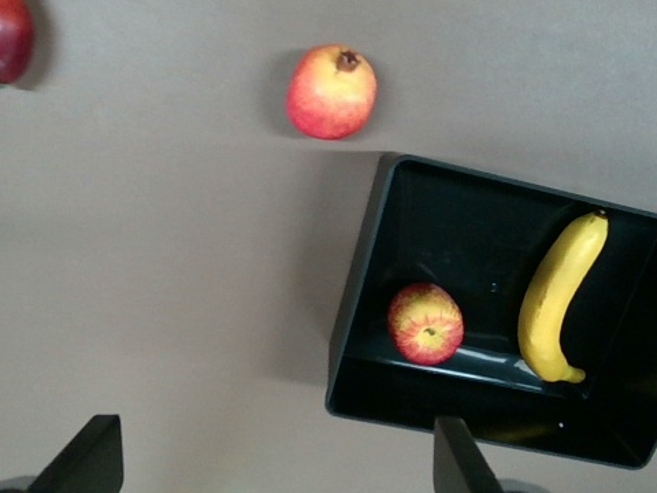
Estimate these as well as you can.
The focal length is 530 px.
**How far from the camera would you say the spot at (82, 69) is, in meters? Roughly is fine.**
Around 0.47 m.

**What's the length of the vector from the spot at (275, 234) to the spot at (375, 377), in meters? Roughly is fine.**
About 0.18 m.

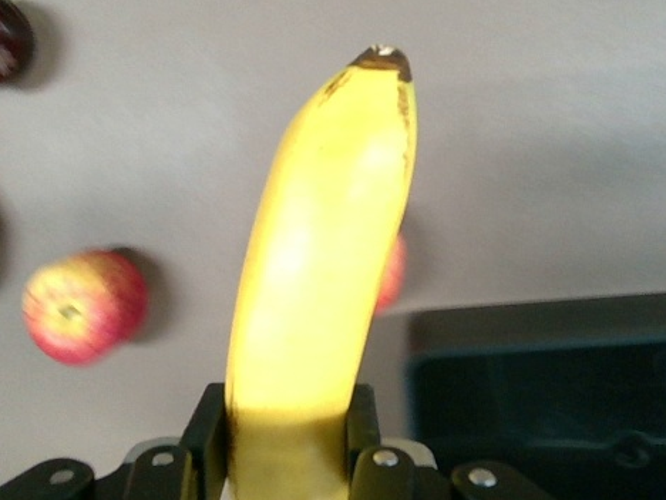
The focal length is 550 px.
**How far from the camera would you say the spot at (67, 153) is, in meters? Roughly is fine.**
Around 0.39 m.

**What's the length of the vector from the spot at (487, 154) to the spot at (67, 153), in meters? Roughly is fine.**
About 0.30 m.

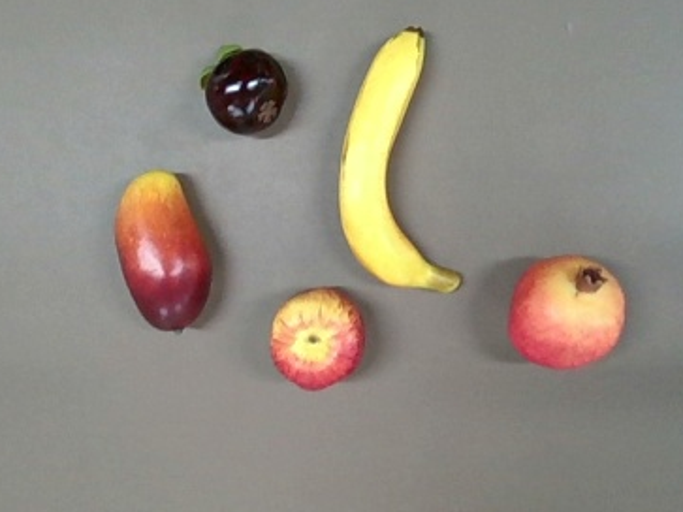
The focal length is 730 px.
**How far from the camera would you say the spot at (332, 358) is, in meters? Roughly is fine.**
Around 0.51 m.

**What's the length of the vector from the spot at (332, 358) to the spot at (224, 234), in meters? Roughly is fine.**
About 0.14 m.

